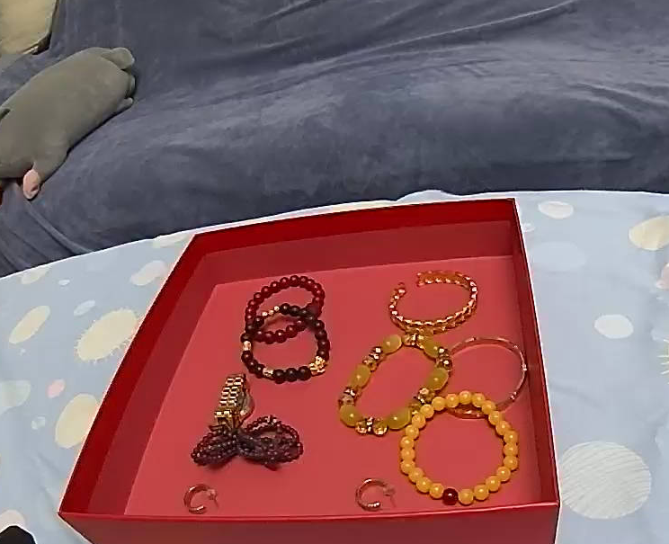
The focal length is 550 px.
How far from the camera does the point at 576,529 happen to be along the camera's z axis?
0.213m

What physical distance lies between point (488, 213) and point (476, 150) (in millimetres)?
506

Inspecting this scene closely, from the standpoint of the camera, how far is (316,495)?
268mm

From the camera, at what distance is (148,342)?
350mm

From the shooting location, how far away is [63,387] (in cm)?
40.7

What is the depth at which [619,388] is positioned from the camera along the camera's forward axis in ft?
0.891

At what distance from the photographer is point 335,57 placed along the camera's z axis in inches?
45.75

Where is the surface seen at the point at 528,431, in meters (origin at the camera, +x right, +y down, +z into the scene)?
(0.099, 0.081, 0.265)

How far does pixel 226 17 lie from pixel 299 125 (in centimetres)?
59.0

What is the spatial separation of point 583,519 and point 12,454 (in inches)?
15.57

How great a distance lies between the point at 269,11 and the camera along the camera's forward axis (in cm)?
123.0

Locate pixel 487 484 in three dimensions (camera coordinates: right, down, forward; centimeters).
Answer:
(7.0, 9.9, 24.0)

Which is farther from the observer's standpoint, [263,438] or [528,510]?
[263,438]

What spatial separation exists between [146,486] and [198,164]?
73.7 cm

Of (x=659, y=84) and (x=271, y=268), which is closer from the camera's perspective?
(x=271, y=268)

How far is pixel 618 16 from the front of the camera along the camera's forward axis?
97.5cm

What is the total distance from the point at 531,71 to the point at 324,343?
73.7 centimetres

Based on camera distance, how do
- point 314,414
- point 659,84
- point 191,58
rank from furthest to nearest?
point 191,58, point 659,84, point 314,414

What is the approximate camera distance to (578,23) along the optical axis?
3.276 ft

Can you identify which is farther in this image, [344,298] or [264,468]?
[344,298]

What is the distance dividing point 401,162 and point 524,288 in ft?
1.973

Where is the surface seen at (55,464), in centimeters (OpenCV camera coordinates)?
(-20.2, 11.6, 34.0)

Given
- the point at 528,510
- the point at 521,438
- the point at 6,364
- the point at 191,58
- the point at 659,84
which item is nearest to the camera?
the point at 528,510
